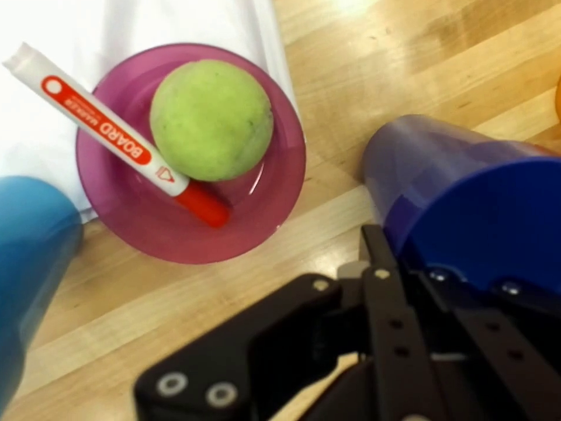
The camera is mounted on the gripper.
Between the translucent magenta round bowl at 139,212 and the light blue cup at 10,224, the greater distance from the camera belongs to the translucent magenta round bowl.
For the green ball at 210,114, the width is 61 mm.
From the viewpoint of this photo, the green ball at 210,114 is 203 mm away.
